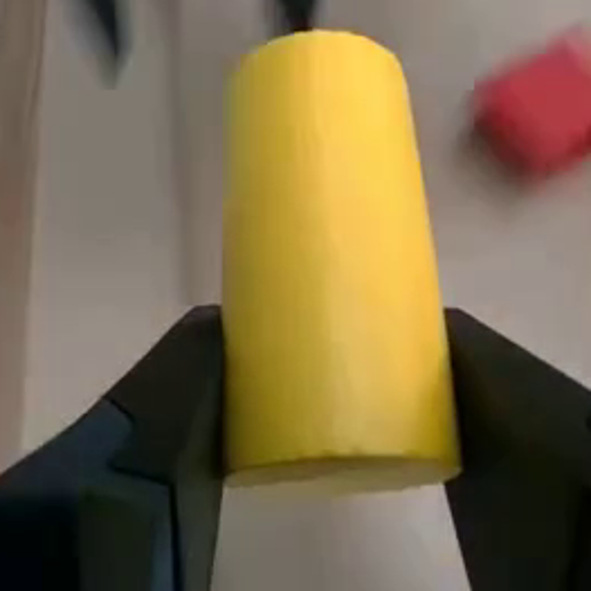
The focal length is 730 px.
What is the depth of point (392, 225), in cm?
9.0
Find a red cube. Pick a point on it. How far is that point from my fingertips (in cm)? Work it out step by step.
Where the fingertips would meet: at (330, 336), depth ≈ 10.9 cm
Red cube: at (556, 97), depth ≈ 20.2 cm
Forward = object depth − fingertip depth = 20.2 − 10.9 = 9.3 cm
Right of the fingertips ≈ 7.2 cm
Down from the fingertips ≈ -5.0 cm
Straight-line distance = √(forward² + right² + down²) = √(9.3² + 7.2² + (-5.0)²) = 12.8 cm
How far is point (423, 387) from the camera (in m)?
0.083
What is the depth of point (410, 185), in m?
0.096
